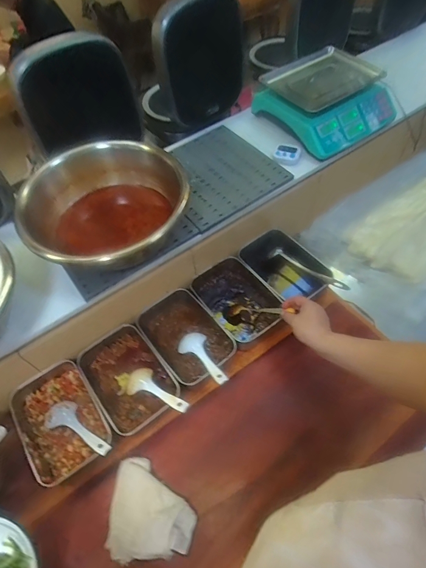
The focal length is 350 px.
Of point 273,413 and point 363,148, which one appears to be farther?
point 363,148

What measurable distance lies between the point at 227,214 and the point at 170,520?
0.62 meters

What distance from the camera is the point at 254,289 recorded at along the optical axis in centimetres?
93.8

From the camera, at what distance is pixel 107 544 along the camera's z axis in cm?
63.2

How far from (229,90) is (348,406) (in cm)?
87.5

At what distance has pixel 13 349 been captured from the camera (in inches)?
27.21

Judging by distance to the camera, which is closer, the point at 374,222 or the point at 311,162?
the point at 311,162

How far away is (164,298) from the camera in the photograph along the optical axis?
0.87m

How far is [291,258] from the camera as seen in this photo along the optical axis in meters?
0.93

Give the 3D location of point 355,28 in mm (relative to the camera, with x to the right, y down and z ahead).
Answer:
(653, -1173, 1622)

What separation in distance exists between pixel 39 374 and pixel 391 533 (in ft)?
2.38

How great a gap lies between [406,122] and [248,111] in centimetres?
50.8

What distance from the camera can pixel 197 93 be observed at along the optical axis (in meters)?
0.93

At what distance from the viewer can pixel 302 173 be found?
0.91 meters

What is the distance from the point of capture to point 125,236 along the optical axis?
0.74m

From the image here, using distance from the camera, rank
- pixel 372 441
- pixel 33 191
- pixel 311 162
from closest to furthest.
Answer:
pixel 33 191 < pixel 372 441 < pixel 311 162

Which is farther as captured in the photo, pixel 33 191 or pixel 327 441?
pixel 327 441

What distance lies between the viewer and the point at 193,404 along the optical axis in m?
0.77

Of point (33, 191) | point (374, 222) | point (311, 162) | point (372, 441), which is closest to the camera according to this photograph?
point (33, 191)

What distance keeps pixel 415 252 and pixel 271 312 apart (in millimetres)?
471

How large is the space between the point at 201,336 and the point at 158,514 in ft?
1.16

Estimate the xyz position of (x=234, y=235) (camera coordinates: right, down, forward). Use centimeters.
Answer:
(5.6, -12.8, 92.0)

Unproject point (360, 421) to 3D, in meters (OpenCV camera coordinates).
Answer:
(0.303, 0.283, 0.724)
